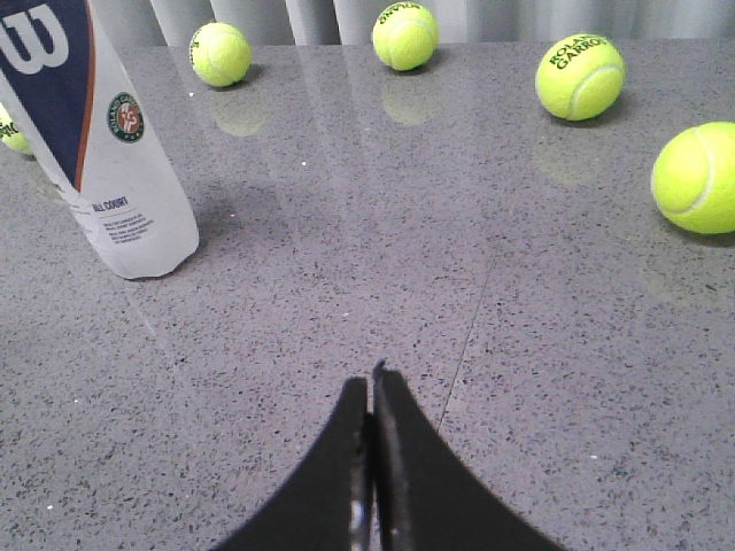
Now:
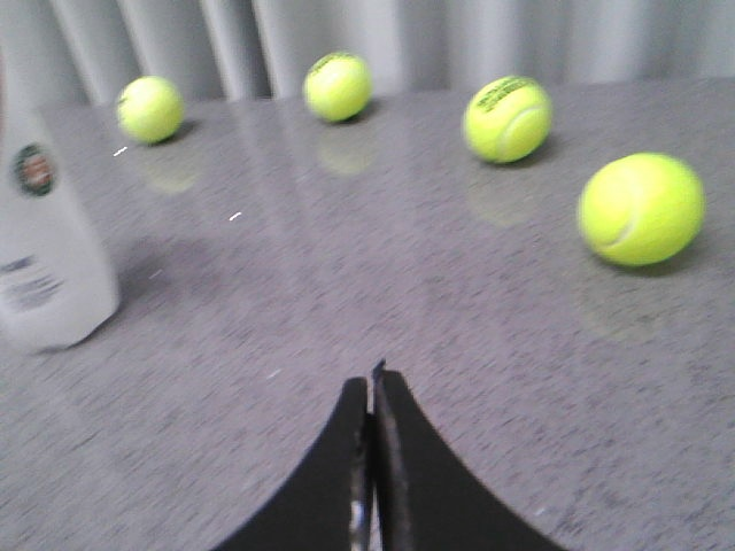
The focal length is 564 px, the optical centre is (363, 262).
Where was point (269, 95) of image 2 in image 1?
[335, 42]
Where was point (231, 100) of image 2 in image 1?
[298, 45]
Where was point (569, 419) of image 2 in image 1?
[627, 376]
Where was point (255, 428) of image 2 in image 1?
[329, 364]
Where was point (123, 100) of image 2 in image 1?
[194, 43]
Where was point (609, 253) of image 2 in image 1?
[679, 220]
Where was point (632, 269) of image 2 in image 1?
[701, 237]
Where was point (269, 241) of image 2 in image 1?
[337, 190]
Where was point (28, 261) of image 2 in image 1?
[123, 200]
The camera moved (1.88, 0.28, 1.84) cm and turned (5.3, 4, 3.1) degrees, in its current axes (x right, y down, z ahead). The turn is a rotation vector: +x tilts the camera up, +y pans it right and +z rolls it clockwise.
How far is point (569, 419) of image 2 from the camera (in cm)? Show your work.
Match in image 1: (627, 376)
Lens distortion: small
Corrected for the turn = (627, 376) rotated by (-5.3, -4, -3.1) degrees = (593, 414)
Parallax in x = 593 − 569 = 24 px
Pixels from centre = 593 − 363 = 230 px
Depth = (focal length × move right − pixels from centre × move ahead) / parallax = (564 × 1.88 − 230 × 1.84) / 24 = (1060.32 − 423.2) / 24 = 637.12 / 24 = 26.5 cm
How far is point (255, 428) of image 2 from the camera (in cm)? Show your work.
Match in image 1: (329, 364)
Lens distortion: small
Corrected for the turn = (329, 364) rotated by (-5.3, -4, -3.1) degrees = (295, 423)
Parallax in x = 295 − 255 = 40 px
Pixels from centre = 295 − 363 = -68 px
Depth = (focal length × move right − pixels from centre × move ahead) / parallax = (564 × 1.88 − (-68) × 1.84) / 40 = (1060.32 − (-125.12)) / 40 = 1185.44 / 40 = 29.6 cm
